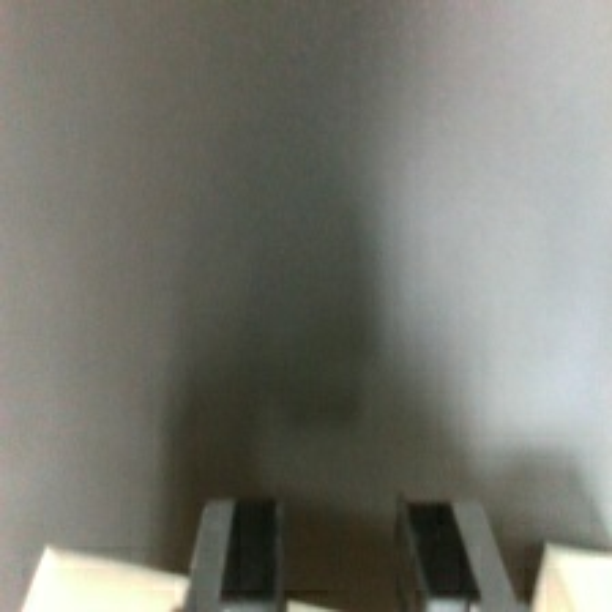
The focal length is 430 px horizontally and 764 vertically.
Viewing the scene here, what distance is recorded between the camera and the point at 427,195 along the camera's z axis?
9.4 cm

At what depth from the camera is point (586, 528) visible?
115 millimetres

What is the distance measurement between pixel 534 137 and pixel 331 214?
4.3 cm

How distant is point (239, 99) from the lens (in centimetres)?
8.9

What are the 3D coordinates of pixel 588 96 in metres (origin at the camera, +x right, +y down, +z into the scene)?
(0.057, -0.024, 0.089)

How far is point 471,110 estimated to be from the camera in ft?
0.294

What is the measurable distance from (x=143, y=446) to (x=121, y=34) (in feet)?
0.184

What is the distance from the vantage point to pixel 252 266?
9.8cm

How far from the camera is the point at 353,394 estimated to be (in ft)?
0.347

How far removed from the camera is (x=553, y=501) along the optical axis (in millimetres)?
113

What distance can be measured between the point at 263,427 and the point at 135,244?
0.127ft

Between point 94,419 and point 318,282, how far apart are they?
0.195 ft

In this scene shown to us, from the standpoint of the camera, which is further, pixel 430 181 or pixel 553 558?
pixel 553 558

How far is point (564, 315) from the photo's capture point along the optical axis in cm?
10.1

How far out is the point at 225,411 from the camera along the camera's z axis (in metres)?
0.107

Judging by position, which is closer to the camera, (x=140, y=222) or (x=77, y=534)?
(x=140, y=222)

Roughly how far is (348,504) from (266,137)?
2.27 inches

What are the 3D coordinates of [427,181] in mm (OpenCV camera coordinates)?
(25, -15, 93)

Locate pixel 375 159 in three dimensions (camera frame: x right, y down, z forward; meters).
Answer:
(0.014, -0.017, 0.092)

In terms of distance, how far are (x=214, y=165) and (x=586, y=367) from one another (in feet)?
0.298
